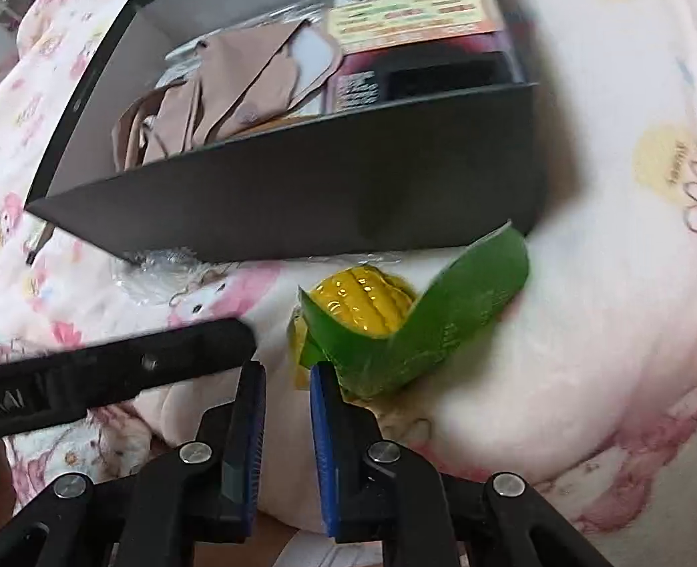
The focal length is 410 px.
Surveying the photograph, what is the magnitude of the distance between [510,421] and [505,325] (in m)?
0.035

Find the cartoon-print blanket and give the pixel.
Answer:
(656,143)

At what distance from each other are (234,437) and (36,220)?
47.0 centimetres

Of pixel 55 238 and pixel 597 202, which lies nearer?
pixel 597 202

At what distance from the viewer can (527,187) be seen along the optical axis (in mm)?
148

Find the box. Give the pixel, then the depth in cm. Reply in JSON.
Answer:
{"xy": [290, 210], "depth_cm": 18.4}

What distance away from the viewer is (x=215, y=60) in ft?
0.754

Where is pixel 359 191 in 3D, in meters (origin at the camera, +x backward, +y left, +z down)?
(-0.163, -0.005, -0.037)

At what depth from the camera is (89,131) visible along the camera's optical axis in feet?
0.811

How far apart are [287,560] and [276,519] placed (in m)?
0.028

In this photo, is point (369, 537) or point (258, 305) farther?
point (258, 305)

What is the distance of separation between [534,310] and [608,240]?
1.54 inches

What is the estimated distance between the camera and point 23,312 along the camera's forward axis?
32.7cm

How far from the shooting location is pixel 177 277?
260mm

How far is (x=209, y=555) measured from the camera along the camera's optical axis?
177 mm

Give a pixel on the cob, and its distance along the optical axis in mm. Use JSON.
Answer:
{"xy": [362, 302], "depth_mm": 159}

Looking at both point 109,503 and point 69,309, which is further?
point 69,309

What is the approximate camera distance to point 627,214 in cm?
12.8

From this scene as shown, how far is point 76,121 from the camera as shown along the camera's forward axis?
23.6 centimetres

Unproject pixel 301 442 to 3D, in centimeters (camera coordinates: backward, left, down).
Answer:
(-17.9, 2.0, 7.3)
